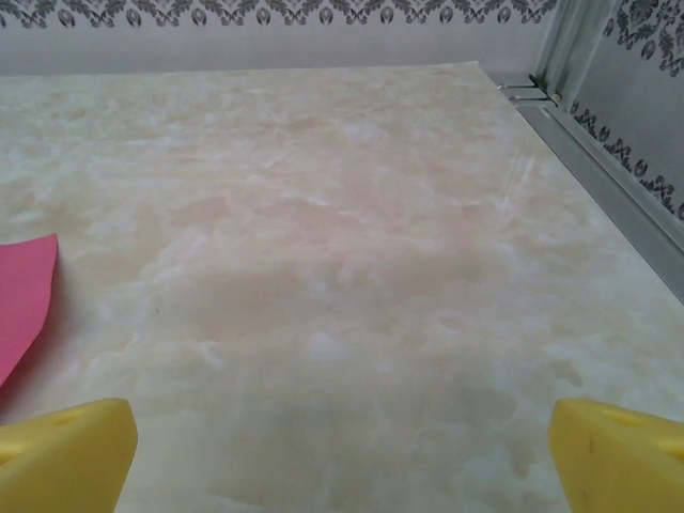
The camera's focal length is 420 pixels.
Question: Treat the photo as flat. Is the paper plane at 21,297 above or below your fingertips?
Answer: above

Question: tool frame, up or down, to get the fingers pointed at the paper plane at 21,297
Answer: down

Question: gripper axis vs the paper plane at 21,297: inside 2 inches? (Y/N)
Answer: N

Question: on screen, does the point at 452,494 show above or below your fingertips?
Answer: below

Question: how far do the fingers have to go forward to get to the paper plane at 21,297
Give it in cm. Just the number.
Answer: 9.8

